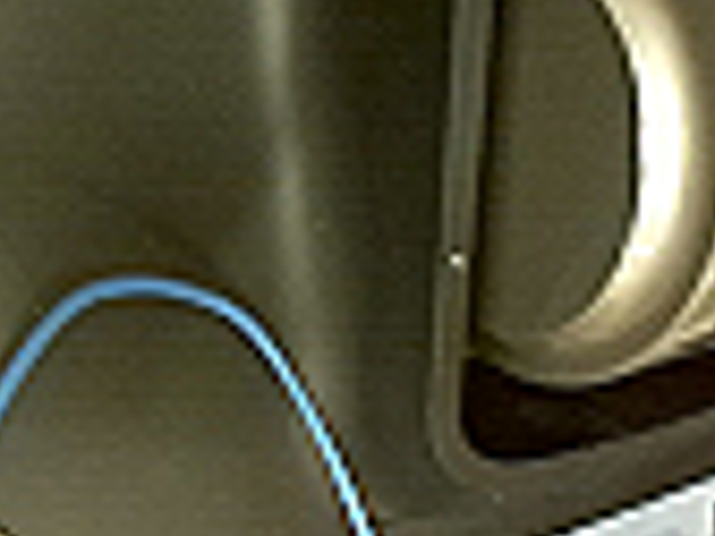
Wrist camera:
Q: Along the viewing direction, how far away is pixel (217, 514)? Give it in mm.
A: 219mm
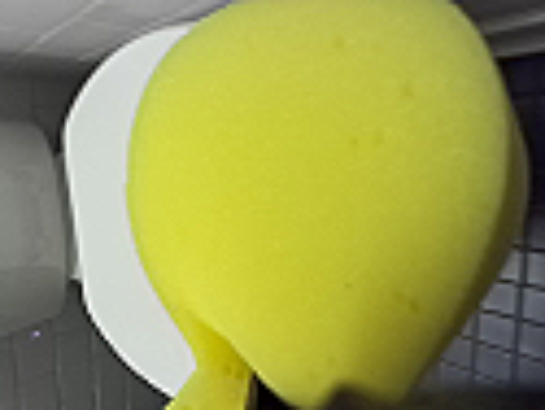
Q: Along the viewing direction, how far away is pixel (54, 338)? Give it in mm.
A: 783mm
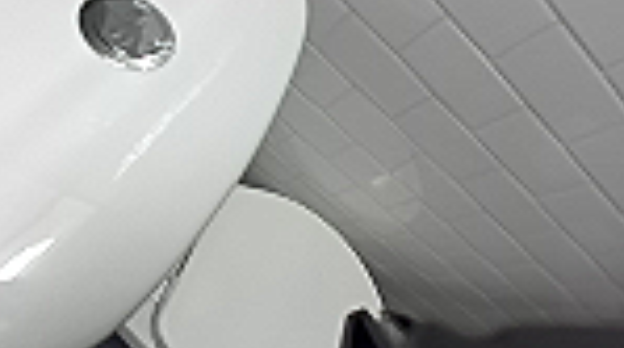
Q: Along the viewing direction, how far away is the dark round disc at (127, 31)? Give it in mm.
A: 248mm
